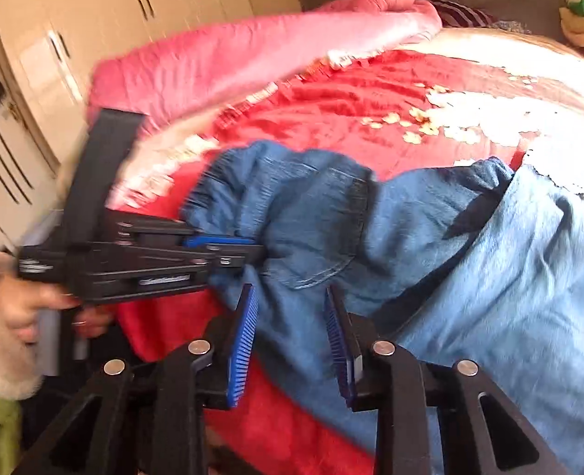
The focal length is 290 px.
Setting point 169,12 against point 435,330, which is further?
point 169,12

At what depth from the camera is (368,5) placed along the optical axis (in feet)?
3.182

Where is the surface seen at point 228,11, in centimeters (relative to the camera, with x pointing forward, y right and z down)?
(207.4, -62.2, -219.8)

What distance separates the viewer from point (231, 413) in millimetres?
164

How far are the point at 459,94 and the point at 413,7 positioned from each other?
4.095ft

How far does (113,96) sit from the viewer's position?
51.0 cm

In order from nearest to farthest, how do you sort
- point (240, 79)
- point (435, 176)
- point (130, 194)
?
1. point (435, 176)
2. point (130, 194)
3. point (240, 79)

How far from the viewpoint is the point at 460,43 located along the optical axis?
705mm

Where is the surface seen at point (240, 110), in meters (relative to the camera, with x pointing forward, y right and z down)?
(0.458, -0.091, -0.221)

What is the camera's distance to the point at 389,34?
2.255 ft

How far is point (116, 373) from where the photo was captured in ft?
0.205

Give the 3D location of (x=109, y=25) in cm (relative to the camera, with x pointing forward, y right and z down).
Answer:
(135.3, -138.8, -158.1)

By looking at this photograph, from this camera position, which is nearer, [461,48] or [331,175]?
[331,175]

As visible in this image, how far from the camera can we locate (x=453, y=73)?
0.418 metres

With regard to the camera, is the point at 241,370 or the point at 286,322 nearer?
the point at 241,370

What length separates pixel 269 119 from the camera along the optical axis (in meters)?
0.411

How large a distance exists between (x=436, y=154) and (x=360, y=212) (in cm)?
13.5

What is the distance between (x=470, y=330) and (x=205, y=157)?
369 millimetres

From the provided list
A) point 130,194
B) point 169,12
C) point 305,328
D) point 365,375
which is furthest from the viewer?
point 169,12

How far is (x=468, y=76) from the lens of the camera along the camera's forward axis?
0.406 metres

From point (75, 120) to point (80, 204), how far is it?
221.9cm

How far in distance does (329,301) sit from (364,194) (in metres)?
0.112

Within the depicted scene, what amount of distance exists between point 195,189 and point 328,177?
0.395 feet
